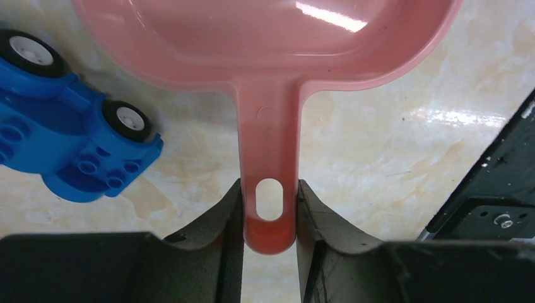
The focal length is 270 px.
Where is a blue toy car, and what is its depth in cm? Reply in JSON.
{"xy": [69, 145], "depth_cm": 12.7}
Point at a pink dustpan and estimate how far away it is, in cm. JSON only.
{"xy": [265, 76], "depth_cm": 10.6}
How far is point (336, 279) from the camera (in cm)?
5.3
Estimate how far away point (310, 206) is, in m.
0.104
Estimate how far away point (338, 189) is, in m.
0.210
